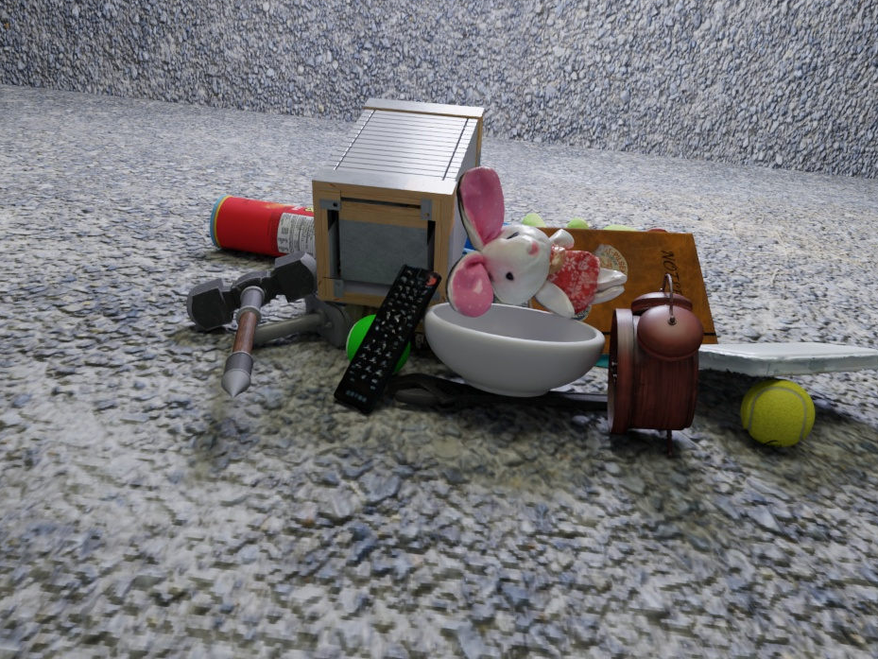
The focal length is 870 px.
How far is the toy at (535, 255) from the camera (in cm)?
87.1
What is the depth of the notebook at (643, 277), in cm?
102.6
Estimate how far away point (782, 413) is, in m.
0.790
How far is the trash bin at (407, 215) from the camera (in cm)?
99.6
